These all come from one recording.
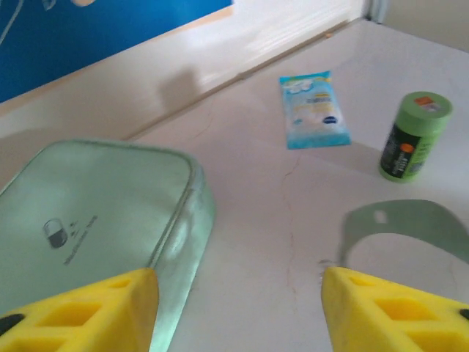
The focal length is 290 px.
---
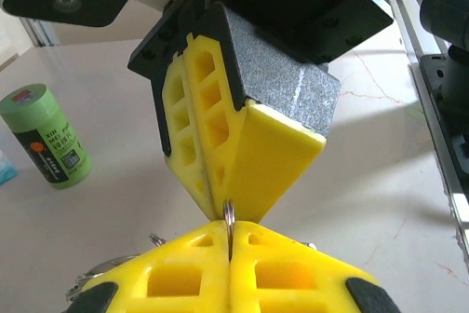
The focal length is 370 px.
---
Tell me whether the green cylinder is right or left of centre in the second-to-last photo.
right
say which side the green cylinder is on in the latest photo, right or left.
left
